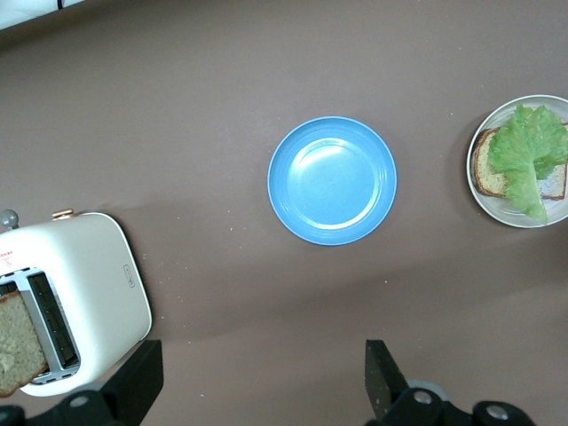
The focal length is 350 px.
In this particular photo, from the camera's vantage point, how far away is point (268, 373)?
59.7 centimetres

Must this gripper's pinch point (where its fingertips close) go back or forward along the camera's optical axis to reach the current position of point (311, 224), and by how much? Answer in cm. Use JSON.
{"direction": "forward", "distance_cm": 39.2}

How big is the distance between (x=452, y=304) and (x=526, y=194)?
20.7cm

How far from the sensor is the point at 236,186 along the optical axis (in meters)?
0.565

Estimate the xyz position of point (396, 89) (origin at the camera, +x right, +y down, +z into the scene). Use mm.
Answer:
(172, -200, 537)

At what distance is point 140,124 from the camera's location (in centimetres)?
56.2

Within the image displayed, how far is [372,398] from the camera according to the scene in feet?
0.450

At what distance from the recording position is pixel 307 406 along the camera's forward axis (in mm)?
600

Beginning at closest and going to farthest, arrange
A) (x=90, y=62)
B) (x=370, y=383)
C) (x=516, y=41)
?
(x=370, y=383) → (x=516, y=41) → (x=90, y=62)

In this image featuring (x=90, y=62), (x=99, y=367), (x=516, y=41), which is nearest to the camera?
(x=99, y=367)

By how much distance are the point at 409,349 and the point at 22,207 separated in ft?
2.314

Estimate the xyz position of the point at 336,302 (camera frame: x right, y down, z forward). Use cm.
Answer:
(8.4, 14.3, 57.7)

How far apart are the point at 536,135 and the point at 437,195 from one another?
158mm

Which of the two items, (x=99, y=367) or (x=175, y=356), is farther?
(x=175, y=356)

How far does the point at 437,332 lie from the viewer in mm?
574

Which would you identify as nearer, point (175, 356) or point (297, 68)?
point (297, 68)

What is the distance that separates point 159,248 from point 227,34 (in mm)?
366

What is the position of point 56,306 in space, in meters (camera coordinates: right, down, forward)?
(-0.309, 0.120, 0.457)

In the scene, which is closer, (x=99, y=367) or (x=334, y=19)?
(x=99, y=367)

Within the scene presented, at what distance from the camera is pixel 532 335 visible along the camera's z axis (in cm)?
56.7

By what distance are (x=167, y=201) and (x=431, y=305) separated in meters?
0.474

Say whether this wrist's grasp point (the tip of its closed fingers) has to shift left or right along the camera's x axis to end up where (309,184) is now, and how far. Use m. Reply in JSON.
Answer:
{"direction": "right", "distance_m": 0.046}

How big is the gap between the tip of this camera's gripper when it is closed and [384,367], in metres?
0.062

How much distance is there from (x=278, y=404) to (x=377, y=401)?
0.544 m

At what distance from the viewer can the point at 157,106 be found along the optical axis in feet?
1.829

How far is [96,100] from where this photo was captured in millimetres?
561

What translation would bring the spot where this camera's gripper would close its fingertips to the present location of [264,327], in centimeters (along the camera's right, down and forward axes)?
(-2.7, 12.8, 42.4)
